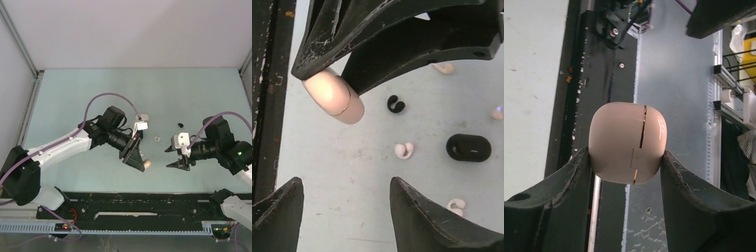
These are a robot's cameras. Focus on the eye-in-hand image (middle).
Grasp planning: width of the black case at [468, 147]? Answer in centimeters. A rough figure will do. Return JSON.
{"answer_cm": 4}

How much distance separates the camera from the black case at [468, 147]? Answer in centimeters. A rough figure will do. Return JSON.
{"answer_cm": 38}

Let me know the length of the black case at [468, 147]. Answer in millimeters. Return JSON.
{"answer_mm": 66}

